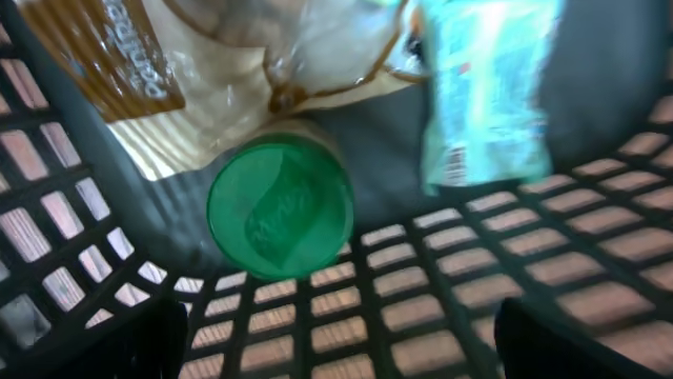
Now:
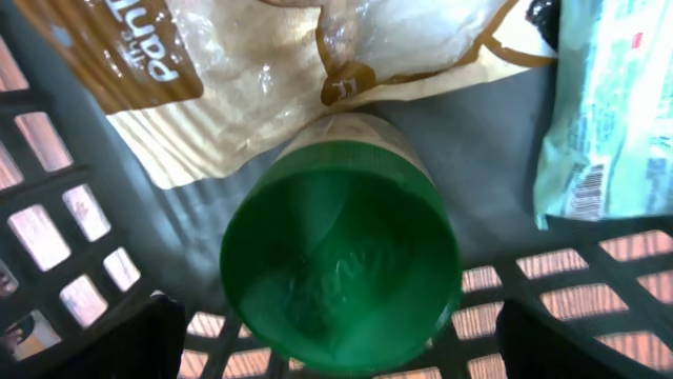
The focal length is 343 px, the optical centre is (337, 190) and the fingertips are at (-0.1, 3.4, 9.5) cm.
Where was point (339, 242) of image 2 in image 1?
[279, 192]
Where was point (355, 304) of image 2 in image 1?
[292, 232]
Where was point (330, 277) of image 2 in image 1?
[275, 215]
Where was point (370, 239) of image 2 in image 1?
[296, 187]
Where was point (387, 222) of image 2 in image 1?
[306, 178]
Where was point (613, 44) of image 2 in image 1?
[452, 69]
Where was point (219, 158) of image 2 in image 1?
[196, 154]
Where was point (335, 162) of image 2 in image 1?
[274, 145]
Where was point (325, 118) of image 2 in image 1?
[273, 123]
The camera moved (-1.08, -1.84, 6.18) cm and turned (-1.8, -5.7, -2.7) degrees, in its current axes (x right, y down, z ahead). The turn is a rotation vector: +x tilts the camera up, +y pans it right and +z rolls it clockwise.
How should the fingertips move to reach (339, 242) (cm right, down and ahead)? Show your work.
In image 1: (279, 192)
Lens distortion: small
Corrected for the turn = (279, 192) rotated by (1.8, 5.7, 2.7) degrees = (314, 179)
Parallax in y = 179 - 242 = -63 px
Pixels from centre = 179 - 190 = -11 px
Depth = (focal length * move down - pixels from centre * move ahead) / parallax = (343 * (-1.84) - (-11) * 6.18) / (-63) = (-631.12 - (-67.98)) / (-63) = -563.14 / (-63) = 8.9 cm
Right of the camera = (x - centre x) * depth / focal length = (339 - 337) * 8.9 / 343 = 0.1 cm
Down from the camera = (y - centre y) * depth / focal length = (242 - 190) * 8.9 / 343 = 1.3 cm
Offset = (right, down, depth) - fingertips = (0.1, 1.3, 8.9) - (-0.1, 3.4, 9.5) = (0.2, -2.1, -0.6) cm
Is that point where the fingertips would close? no
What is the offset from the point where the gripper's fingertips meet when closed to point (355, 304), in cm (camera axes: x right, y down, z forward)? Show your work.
In image 1: (292, 232)
Lens distortion: small
Corrected for the turn = (292, 232) rotated by (1.8, 5.7, 2.7) degrees = (325, 219)
Parallax in y = 219 - 304 = -85 px
Pixels from centre = 219 - 190 = 29 px
Depth = (focal length * move down - pixels from centre * move ahead) / parallax = (343 * (-1.84) - 29 * 6.18) / (-85) = (-631.12 - 179.22) / (-85) = -810.34 / (-85) = 9.5 cm
Right of the camera = (x - centre x) * depth / focal length = (355 - 337) * 9.5 / 343 = 0.5 cm
Down from the camera = (y - centre y) * depth / focal length = (304 - 190) * 9.5 / 343 = 3.2 cm
Offset = (right, down, depth) - fingertips = (0.5, 3.2, 9.5) - (-0.1, 3.4, 9.5) = (0.6, -0.2, 0.0) cm
Is that point where the fingertips would close? yes
